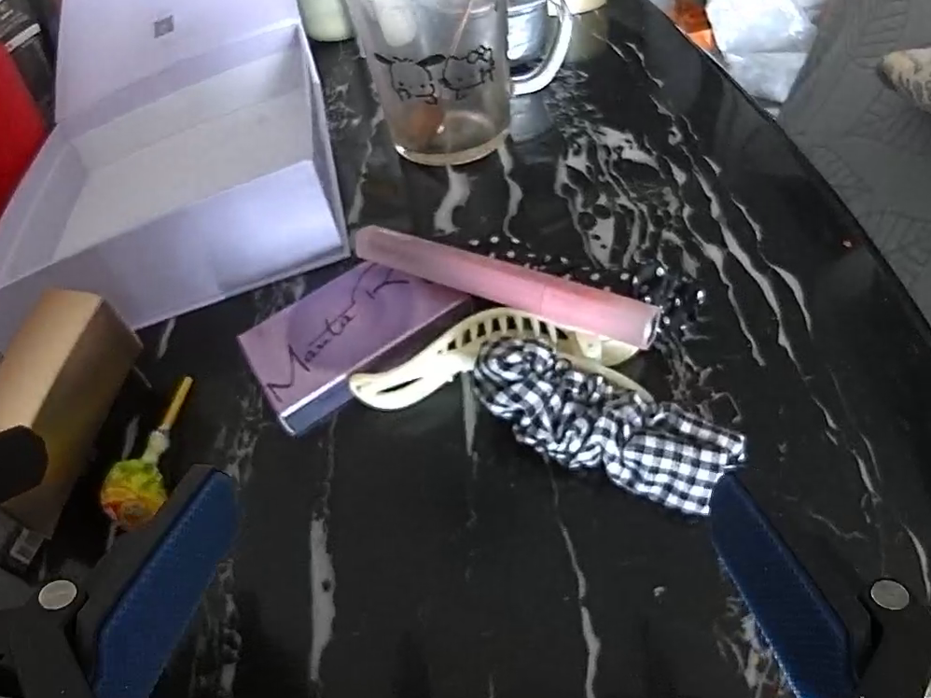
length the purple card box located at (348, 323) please around 79 mm
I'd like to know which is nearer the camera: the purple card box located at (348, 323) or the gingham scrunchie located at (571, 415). That would be the gingham scrunchie.
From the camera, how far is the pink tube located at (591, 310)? Maybe 192 mm.
